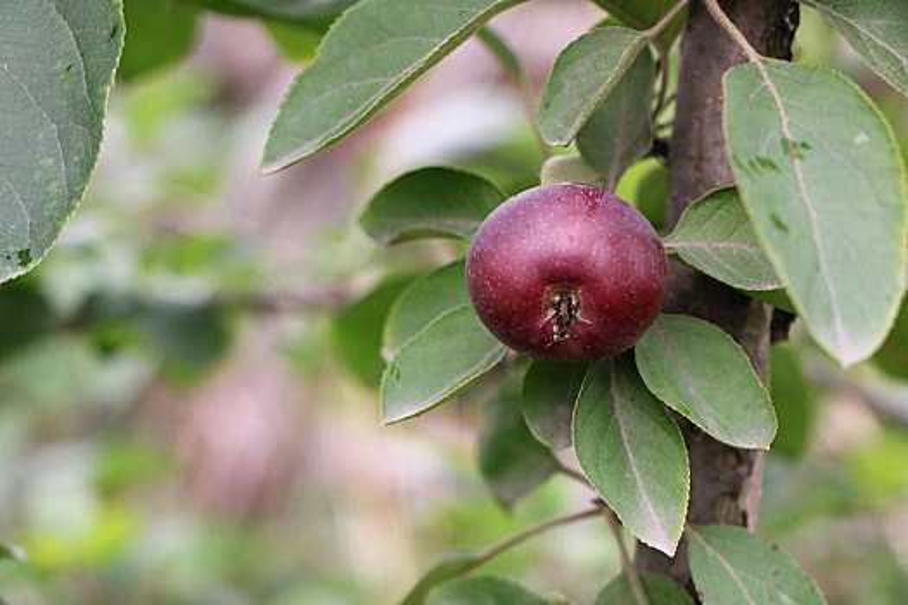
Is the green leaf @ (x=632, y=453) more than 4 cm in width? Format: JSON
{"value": false}

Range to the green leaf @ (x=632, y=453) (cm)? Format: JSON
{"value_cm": 41.1}

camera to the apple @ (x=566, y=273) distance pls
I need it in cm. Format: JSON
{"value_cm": 40.0}

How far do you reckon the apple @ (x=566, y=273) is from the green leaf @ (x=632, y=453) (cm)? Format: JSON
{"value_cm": 5.1}

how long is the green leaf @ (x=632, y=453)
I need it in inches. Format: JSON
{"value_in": 2.1}

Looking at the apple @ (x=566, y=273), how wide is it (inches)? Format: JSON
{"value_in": 2.0}

